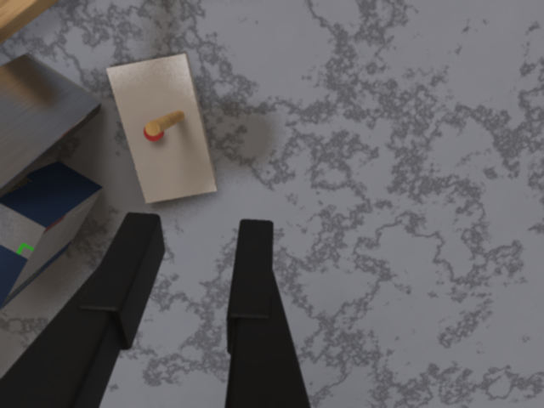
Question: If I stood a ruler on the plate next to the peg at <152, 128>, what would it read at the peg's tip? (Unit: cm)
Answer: 6.1

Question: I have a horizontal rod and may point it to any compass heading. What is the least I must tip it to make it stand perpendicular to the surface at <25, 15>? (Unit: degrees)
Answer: 1

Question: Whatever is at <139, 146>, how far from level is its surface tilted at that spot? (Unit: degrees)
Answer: 0

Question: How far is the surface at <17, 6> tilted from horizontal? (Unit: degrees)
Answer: 1

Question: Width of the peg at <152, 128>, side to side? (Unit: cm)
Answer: 0.6

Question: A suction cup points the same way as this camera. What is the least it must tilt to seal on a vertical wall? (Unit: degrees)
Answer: 72

